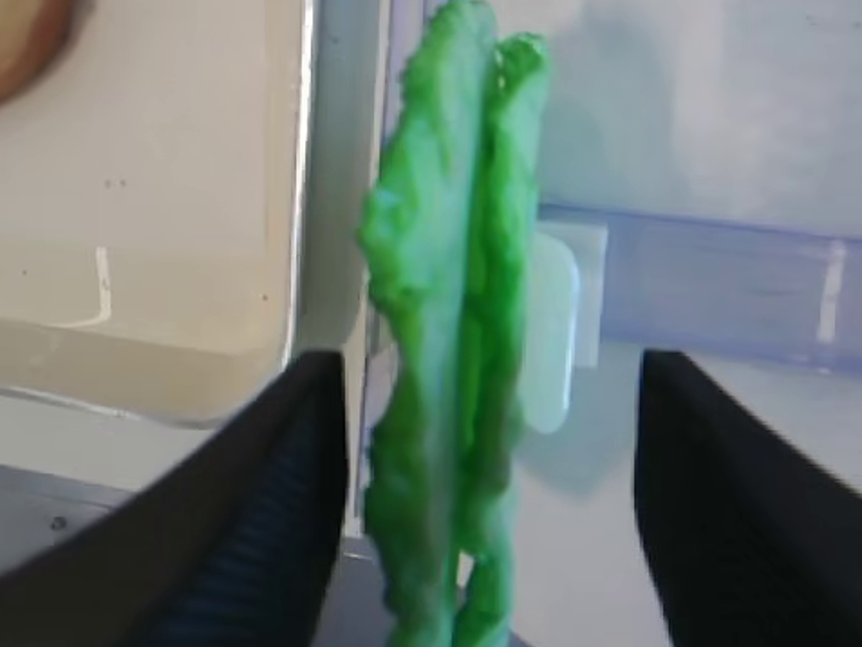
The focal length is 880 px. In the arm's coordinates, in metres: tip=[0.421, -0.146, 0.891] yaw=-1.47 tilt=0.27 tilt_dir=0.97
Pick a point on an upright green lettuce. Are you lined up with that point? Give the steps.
Upright green lettuce: at (450, 347)
Spot straight below the gripper: (492, 471)
Gap right in the image ≈ -0.004 m
Gap up in the image ≈ 0.019 m
Image right, in the arm's axes = (cos(yaw), sin(yaw)) = (cos(-1.47), sin(-1.47)) = (0.101, -0.995)
Image up, in the arm's axes = (-sin(yaw), cos(yaw)) = (0.995, 0.101)
Move = gap right * image right + gap up * image up = -0.004 * (0.101, -0.995) + 0.019 * (0.995, 0.101) = (0.019, 0.006) m
New position = tip + move = (0.421, -0.146) + (0.019, 0.006) = (0.440, -0.140) m
Length of the move = sqrt(0.019^2 + 0.006^2) = 0.01992 m
Lined up (within 0.02 m)? 0.01992 < 0.02, so yes
